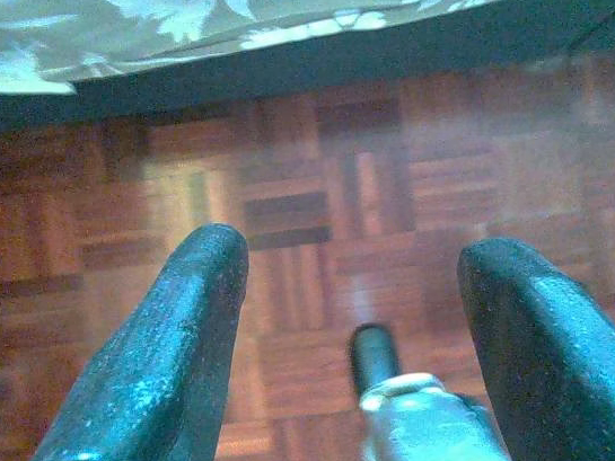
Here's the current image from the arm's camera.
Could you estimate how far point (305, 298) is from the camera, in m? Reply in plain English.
Point (305, 298) is at a depth of 0.691 m.

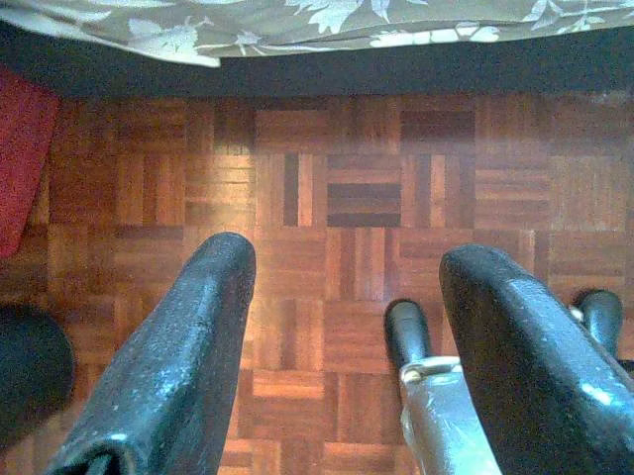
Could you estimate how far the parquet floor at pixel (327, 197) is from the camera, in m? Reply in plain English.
The parquet floor at pixel (327, 197) is at a depth of 0.705 m.

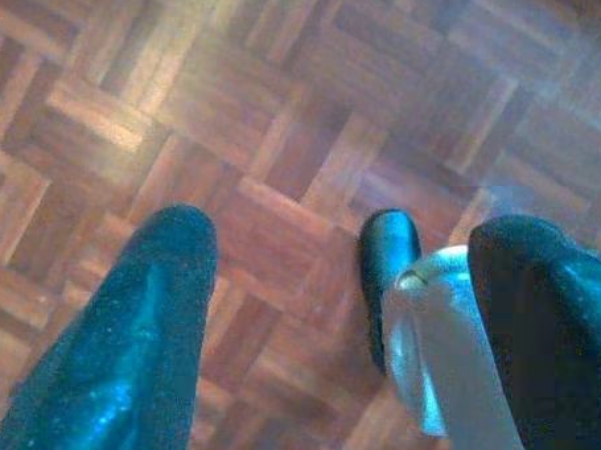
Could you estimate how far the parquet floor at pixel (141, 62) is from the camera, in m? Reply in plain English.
The parquet floor at pixel (141, 62) is at a depth of 0.621 m.

